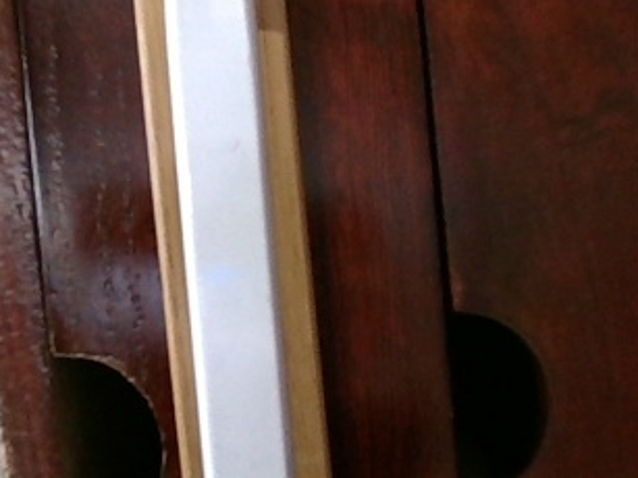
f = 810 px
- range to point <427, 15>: 161 mm
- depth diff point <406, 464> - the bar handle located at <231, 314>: 32 mm
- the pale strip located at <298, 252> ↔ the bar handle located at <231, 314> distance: 28 mm
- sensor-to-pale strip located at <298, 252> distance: 156 mm
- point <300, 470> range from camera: 155 mm
